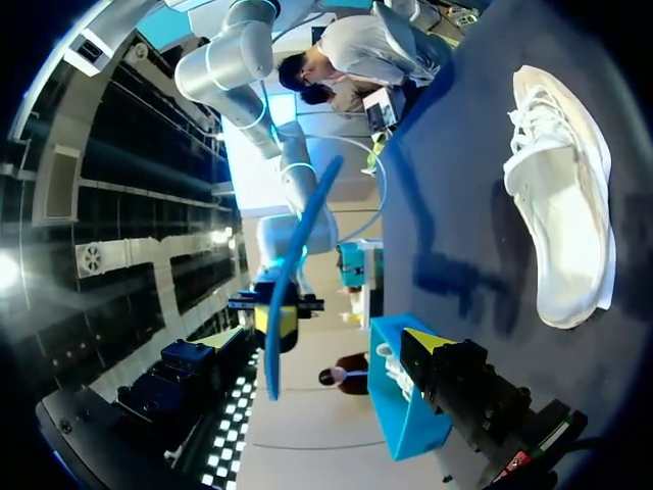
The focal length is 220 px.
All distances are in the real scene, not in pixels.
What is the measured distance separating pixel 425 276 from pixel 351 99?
58.56 inches

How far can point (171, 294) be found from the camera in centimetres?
352.9

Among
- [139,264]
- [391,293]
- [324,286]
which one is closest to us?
[391,293]

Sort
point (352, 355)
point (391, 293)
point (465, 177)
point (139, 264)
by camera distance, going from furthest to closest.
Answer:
point (139, 264), point (352, 355), point (391, 293), point (465, 177)

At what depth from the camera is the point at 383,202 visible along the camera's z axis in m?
0.89

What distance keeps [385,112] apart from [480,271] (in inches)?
49.00

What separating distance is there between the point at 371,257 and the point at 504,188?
5.010ft

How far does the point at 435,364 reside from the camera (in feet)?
0.21

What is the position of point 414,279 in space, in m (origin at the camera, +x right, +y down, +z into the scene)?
(0.286, 0.093, 0.641)

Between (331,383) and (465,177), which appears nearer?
(465,177)

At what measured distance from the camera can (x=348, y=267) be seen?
1.72 metres

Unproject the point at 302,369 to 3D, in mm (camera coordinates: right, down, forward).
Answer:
(-264, 1412, 2279)

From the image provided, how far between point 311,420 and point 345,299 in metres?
1.50

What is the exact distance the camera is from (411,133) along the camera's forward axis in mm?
550

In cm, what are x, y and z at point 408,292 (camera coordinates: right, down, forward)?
(28.6, 14.5, 69.0)

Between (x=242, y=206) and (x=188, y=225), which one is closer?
(x=242, y=206)

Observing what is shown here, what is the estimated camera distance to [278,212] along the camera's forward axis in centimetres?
223.7

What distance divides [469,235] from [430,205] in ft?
0.60

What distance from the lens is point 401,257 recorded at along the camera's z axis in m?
0.75

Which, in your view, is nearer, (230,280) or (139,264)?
(139,264)

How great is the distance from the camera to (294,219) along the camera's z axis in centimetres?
46.6

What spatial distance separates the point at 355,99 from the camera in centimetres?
137.0

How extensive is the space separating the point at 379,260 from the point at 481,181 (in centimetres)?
152.8
